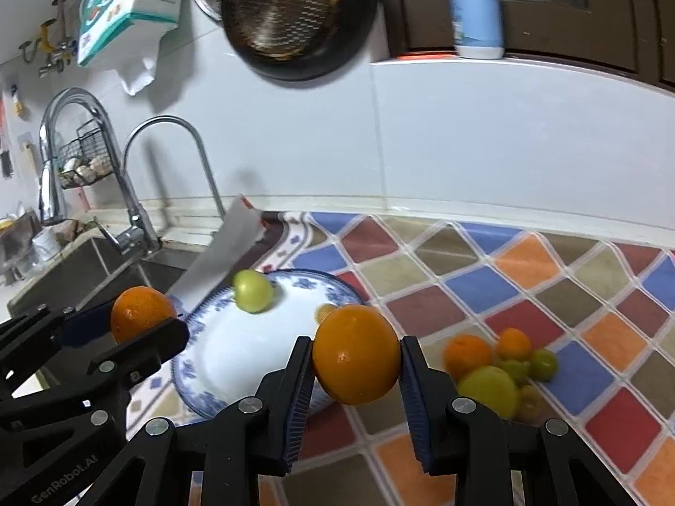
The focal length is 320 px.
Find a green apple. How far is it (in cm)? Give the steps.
Location: (252, 287)
Opposite edges: (253, 270), (253, 313)
Apparent size = 313 - 270 = 43 px
True size ≈ 4.9 cm
Depth = focal length · true size / apparent size = 320 · 4.9 / 43 = 36.5 cm
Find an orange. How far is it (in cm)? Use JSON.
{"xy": [355, 350], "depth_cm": 9.8}
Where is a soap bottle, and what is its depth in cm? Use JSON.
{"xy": [485, 9], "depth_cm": 25.9}
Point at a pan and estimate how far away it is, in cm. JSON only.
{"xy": [306, 20], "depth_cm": 29.0}
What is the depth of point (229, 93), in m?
0.42
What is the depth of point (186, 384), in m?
0.27
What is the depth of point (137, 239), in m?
0.55
